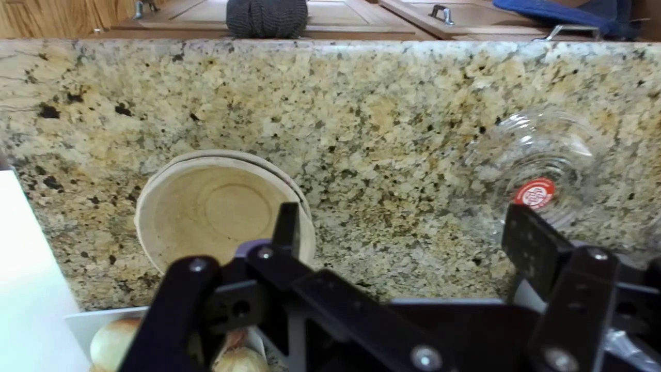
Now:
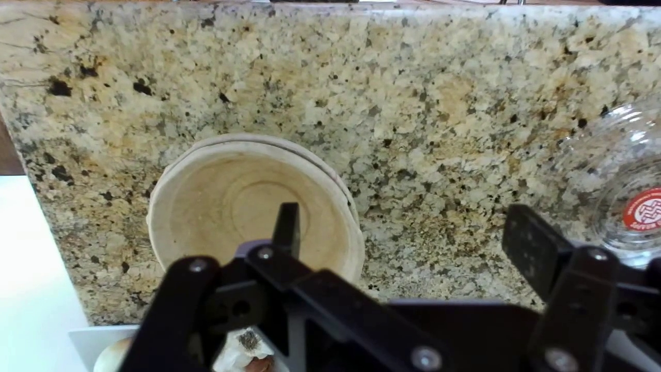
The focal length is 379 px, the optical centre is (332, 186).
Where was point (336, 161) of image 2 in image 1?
[291, 165]
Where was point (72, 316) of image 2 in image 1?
[63, 302]
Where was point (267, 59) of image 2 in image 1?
[229, 86]
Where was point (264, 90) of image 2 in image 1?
[227, 110]
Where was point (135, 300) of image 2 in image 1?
[122, 288]
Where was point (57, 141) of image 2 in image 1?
[47, 156]
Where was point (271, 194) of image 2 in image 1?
[238, 194]
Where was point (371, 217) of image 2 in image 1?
[322, 208]
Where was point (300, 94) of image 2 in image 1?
[258, 112]
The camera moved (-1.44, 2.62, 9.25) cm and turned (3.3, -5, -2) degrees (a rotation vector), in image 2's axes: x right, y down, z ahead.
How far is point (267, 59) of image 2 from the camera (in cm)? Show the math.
In image 1: (229, 86)
Lens distortion: small
With the camera's turn undone = (229, 86) rotated by (-3.3, 5, 2) degrees = (268, 108)
Parallax in y = 108 − 59 = 49 px
Pixels from centre = 108 − 186 = -78 px
Depth = (focal length × move down − pixels from centre × move ahead) ÷ parallax = (379 × 2.62 − (-78) × 9.25) ÷ 49 = (992.98 − (-721.5)) ÷ 49 = 1714.48 ÷ 49 = 35.0 cm
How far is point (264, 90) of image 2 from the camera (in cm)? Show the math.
In image 1: (227, 110)
Lens distortion: small
With the camera's turn undone = (227, 110) rotated by (-3.3, 5, 2) degrees = (265, 131)
Parallax in y = 131 − 90 = 41 px
Pixels from centre = 131 − 186 = -55 px
Depth = (focal length × move down − pixels from centre × move ahead) ÷ parallax = (379 × 2.62 − (-55) × 9.25) ÷ 41 = (992.98 − (-508.75)) ÷ 41 = 1501.73 ÷ 41 = 36.6 cm
